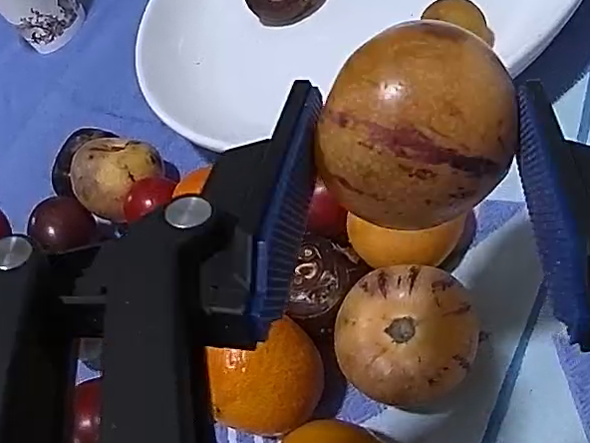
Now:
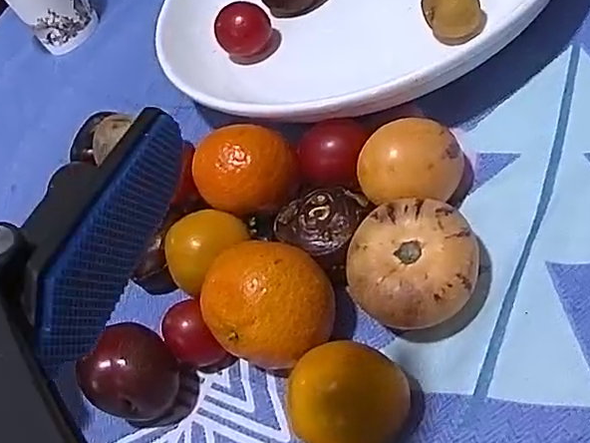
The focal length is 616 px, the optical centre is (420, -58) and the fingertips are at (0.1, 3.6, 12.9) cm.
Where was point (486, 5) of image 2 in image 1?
[494, 27]
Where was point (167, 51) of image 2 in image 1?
[147, 70]
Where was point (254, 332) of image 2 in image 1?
[236, 409]
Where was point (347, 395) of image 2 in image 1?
out of view
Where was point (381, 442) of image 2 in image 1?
out of view
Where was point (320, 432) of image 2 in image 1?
out of view
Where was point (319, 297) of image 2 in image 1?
[305, 370]
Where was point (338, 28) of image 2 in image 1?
[332, 37]
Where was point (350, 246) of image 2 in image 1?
[338, 316]
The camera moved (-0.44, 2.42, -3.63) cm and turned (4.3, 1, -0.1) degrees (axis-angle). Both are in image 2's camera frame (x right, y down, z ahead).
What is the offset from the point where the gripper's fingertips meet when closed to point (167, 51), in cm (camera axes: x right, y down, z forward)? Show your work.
Match in image 1: (147, 70)
Lens distortion: noticeable, but triangulation still works here
With the camera's turn undone = (147, 70) rotated by (-4.3, -1, 0.1) degrees = (128, 120)
Disparity in y = 120 - 51 = 69 px
Pixels from centre = 120 - (-58) = 178 px
Depth = (focal length * move down - pixels from centre * move ahead) / disparity = (616 * 2.42 - 178 * (-3.63)) / 69 = (1490.72 - (-646.14)) / 69 = 2136.86 / 69 = 31.0 cm
Right of the camera: about -13.7 cm
Down from the camera: about 5.9 cm
From the fingertips = (right, down, depth) - fingertips = (-13.7, 5.9, 31.0) - (0.1, 3.6, 12.9) = (-13.8, 2.3, 18.1) cm
Would the fingertips close on that exact spot? no
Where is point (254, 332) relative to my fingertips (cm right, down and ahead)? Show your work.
Match in image 1: (236, 409)
Lens distortion: too large to triangulate
Depth: about 16.3 cm
Right of the camera: about -5.3 cm
Down from the camera: about 12.5 cm
From the fingertips = (right, down, depth) - fingertips = (-5.3, 12.5, 16.3) - (0.1, 3.6, 12.9) = (-5.4, 8.9, 3.4) cm
Would the fingertips close on that exact spot? no
